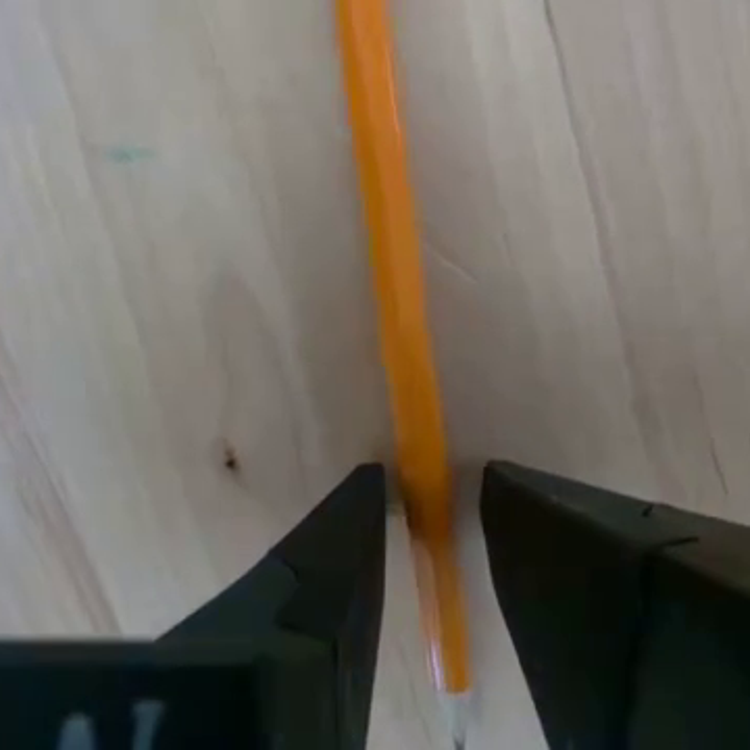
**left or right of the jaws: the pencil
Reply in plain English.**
My answer: left.

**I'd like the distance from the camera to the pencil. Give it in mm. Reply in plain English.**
Roughly 85 mm from the viewpoint.

